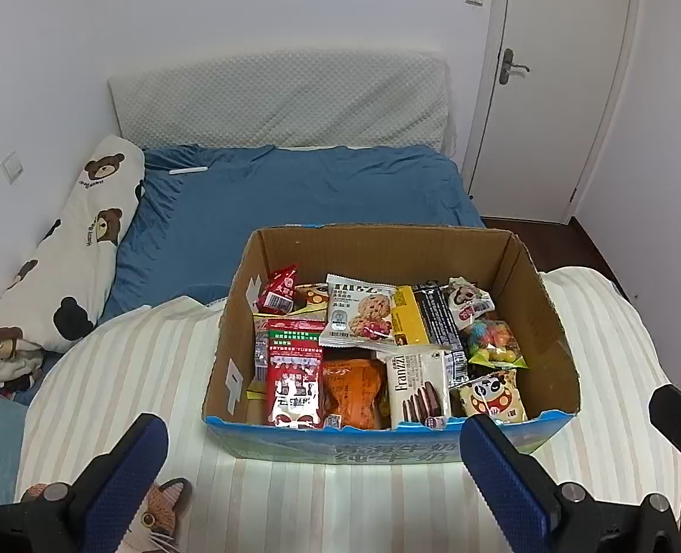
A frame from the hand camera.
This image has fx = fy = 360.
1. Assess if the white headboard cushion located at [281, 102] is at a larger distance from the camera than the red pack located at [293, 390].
Yes
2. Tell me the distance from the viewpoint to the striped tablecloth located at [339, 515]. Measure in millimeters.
275
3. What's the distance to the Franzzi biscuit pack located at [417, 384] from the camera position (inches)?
12.8
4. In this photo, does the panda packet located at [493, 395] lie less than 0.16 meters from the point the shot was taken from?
No
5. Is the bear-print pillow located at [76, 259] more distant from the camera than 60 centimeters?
Yes
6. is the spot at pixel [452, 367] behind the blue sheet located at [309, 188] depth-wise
No
